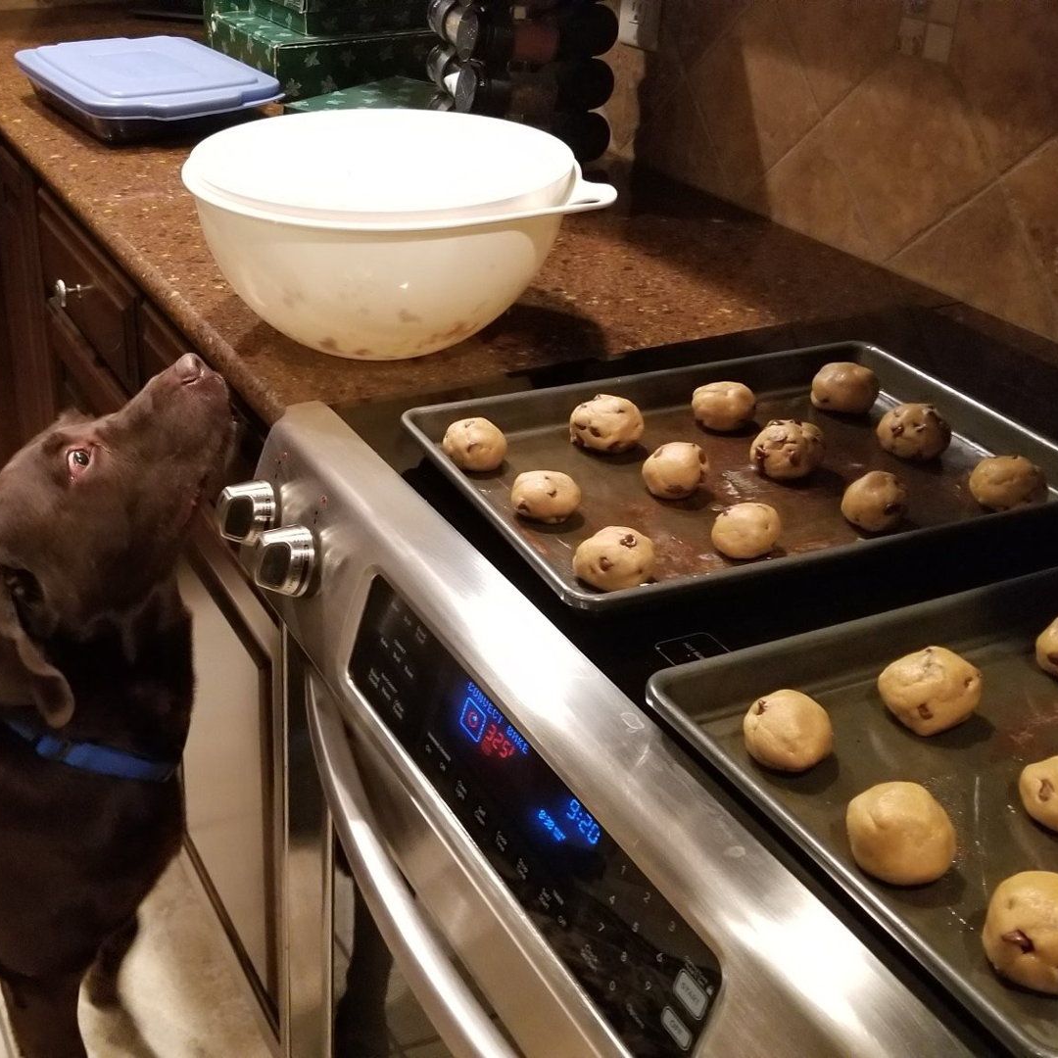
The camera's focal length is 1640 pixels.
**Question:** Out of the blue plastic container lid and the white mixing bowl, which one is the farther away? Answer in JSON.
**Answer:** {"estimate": "blue plastic container lid"}

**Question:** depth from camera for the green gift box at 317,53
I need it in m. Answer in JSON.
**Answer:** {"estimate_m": 1.73}

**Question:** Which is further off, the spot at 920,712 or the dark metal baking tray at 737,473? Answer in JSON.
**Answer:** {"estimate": "dark metal baking tray at 737,473"}

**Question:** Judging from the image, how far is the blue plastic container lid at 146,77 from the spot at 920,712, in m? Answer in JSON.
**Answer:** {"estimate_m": 1.20}

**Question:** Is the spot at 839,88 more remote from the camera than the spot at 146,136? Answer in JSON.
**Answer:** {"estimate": false}

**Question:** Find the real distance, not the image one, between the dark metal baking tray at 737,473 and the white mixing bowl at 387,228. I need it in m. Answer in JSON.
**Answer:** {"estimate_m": 0.27}

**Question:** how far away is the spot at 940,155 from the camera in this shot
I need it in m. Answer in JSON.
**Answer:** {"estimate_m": 1.30}

